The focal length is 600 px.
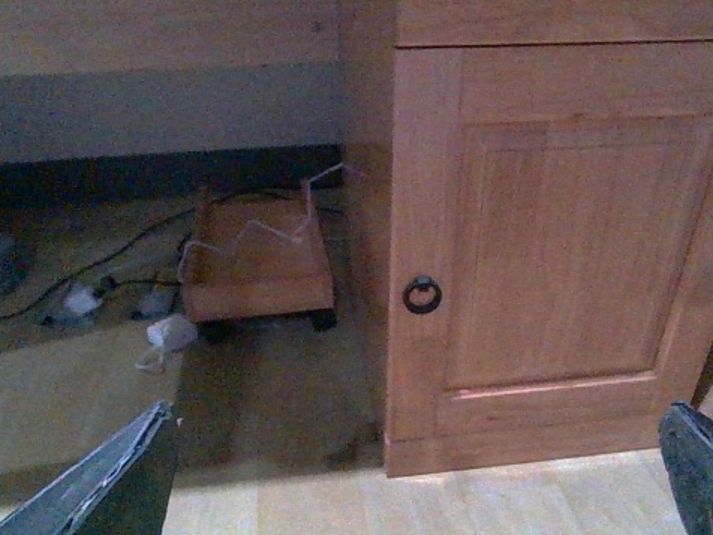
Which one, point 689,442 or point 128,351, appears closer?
point 689,442

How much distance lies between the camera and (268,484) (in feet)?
2.54

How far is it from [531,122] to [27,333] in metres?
0.99

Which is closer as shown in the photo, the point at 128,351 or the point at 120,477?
the point at 120,477

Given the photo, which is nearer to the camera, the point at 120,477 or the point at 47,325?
the point at 120,477

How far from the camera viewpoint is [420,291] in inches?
24.73

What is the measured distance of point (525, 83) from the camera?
1.742ft

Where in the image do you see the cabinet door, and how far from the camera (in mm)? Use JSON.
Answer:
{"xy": [575, 225], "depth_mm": 617}

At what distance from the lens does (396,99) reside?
1.728 feet

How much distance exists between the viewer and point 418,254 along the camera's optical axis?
60.8 cm

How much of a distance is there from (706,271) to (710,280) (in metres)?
0.01

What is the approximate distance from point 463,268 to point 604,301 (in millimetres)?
178

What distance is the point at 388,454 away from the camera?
72.8 cm

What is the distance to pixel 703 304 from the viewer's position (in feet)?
2.26

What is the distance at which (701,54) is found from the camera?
1.754ft

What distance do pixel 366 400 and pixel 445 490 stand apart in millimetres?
204

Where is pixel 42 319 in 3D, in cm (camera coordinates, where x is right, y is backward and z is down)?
(-61.1, -116.1, 10.2)

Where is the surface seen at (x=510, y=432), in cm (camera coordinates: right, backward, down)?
(19.4, -74.1, 20.8)
